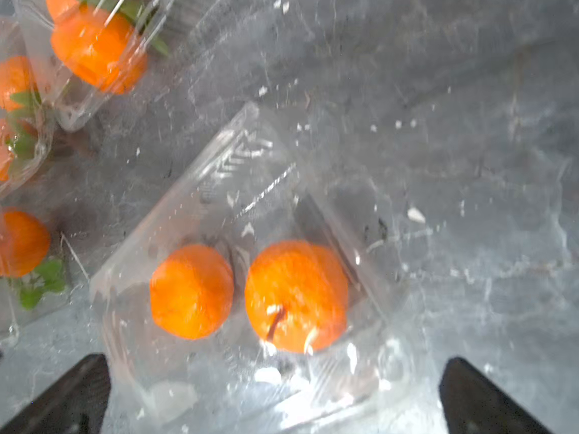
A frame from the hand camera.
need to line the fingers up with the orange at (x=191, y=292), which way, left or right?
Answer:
Left, as far as I can tell.
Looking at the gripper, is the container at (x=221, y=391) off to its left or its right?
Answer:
left
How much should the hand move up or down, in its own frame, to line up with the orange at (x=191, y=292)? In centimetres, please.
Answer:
The gripper's vertical error to the orange at (x=191, y=292), expressed in its own frame, is 6.6 cm down.
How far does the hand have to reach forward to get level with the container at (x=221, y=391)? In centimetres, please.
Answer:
9.6 cm ahead.
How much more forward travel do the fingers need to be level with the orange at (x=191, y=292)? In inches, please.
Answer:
Close to 3.8 in.
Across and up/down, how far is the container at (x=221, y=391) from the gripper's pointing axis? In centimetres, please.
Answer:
The gripper should go 4.4 cm to the left and 15.4 cm down.
